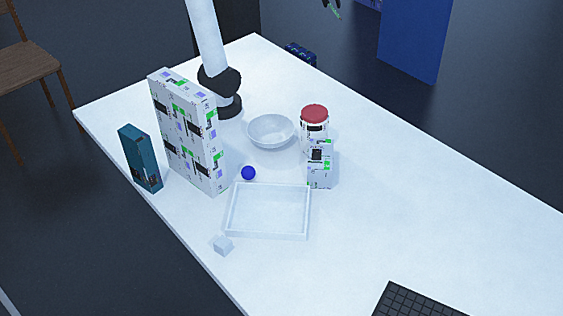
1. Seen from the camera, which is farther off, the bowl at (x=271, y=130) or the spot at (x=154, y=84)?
The bowl at (x=271, y=130)
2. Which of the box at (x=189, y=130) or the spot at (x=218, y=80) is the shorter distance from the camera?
The box at (x=189, y=130)
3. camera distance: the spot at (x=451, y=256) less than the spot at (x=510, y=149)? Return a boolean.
True
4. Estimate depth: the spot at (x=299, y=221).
4.1 ft
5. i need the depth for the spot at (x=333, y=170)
4.6 ft
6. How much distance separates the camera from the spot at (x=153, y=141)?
4.9 ft
